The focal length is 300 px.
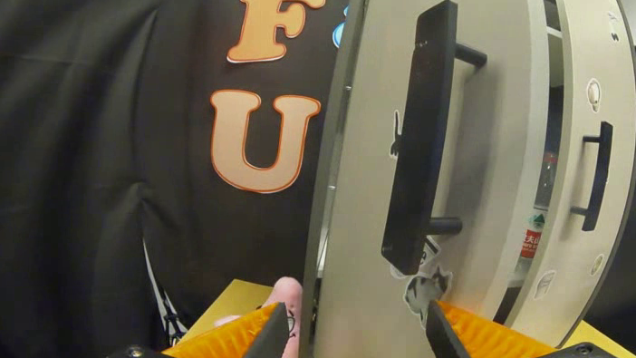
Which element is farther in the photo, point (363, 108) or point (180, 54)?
point (180, 54)

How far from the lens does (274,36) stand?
74.1 centimetres

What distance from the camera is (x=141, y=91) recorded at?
73.4cm

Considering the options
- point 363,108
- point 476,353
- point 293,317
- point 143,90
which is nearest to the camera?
point 476,353

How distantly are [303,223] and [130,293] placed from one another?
25.25 inches

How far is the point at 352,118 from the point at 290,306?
37.8 centimetres

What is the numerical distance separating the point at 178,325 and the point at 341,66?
3.628 feet

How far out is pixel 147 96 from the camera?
74.3 centimetres

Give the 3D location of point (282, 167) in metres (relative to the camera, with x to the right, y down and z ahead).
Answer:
(-0.097, -0.035, 0.778)

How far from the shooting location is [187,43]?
0.76 metres

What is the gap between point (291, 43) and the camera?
29.14 inches

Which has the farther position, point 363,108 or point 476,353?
point 363,108

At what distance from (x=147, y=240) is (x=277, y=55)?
0.75 m

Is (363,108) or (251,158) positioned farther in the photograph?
(251,158)

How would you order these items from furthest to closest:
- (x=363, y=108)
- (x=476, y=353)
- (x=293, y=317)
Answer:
(x=293, y=317) > (x=363, y=108) > (x=476, y=353)

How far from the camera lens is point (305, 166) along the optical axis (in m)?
0.77

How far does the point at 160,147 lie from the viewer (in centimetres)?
78.2

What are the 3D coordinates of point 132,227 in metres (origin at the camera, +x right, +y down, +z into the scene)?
(-0.572, 0.171, 0.745)

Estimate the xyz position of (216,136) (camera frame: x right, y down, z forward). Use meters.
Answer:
(-0.293, -0.134, 0.790)

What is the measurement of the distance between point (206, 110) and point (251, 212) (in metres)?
0.36

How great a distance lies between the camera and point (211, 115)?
2.575ft

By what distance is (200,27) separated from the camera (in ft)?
2.50

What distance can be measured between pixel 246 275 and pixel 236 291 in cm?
7.7
